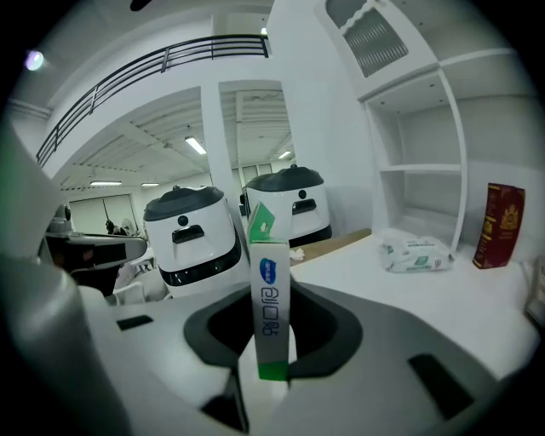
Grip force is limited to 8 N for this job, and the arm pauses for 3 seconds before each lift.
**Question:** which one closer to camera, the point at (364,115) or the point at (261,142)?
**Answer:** The point at (364,115)

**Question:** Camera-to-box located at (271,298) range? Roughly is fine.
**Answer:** 80 mm

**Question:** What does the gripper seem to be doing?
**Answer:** Holding or grasping a slim carton

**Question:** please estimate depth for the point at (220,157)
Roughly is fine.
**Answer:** 1291 mm

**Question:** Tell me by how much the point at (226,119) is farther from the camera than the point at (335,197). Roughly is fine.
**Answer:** 1316 mm

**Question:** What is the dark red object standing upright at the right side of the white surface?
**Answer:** It is a dark red package with gold-coloured markings on it.

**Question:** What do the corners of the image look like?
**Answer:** The corners are black, because the wide-angle lens leaves a dark rounded border around the view.

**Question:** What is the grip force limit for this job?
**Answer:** The grip force limit is 8 N.

